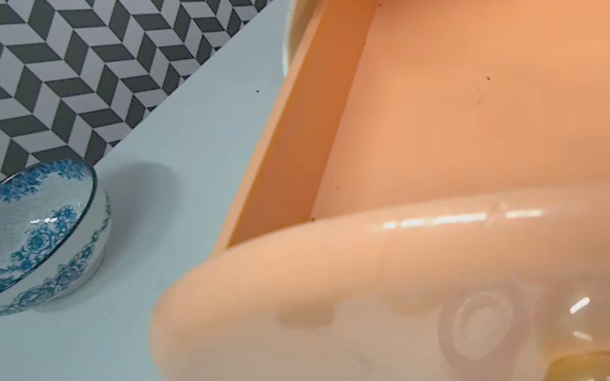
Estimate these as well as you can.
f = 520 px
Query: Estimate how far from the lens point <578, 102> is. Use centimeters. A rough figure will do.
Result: roughly 14 cm
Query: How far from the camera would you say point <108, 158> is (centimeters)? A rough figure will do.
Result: roughly 59 cm
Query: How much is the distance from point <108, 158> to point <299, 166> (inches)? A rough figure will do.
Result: roughly 18 in
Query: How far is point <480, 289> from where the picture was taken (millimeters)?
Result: roughly 63 mm
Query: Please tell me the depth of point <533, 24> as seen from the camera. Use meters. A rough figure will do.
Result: roughly 0.16 m
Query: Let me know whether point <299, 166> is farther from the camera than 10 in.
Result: no
